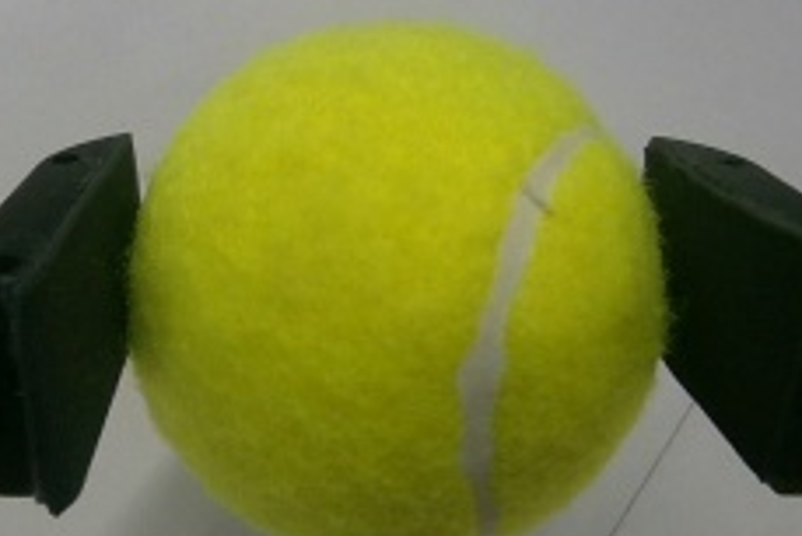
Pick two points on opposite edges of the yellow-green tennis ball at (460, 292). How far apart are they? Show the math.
Physical size ≈ 6.6 cm
Endpoints: (134, 292), (660, 292)
Apparent size = 660 - 134 = 526 px
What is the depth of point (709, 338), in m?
0.10
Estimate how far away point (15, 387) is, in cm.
7.7
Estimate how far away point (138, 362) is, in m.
0.10
